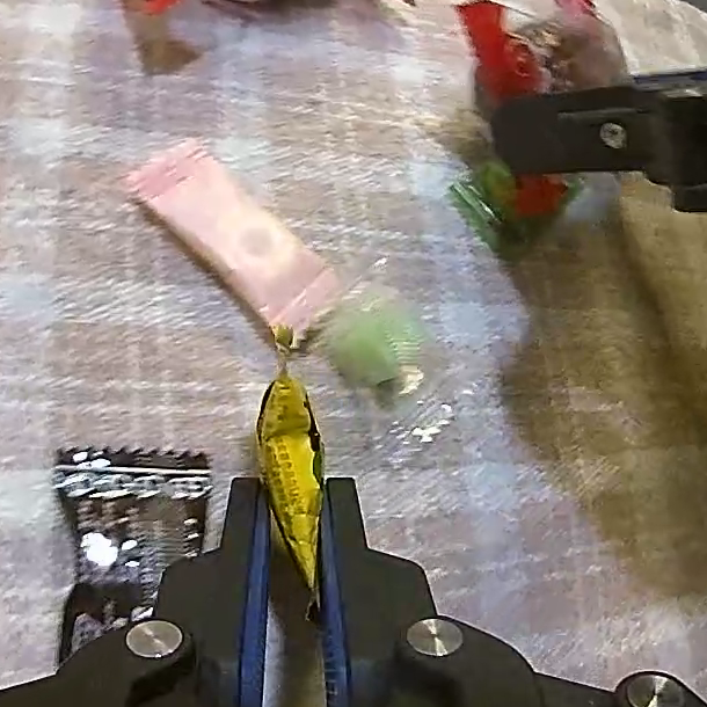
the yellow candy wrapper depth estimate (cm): 12.5
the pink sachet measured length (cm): 4.9
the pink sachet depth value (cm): 14.5
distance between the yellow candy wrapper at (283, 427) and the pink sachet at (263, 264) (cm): 3.6
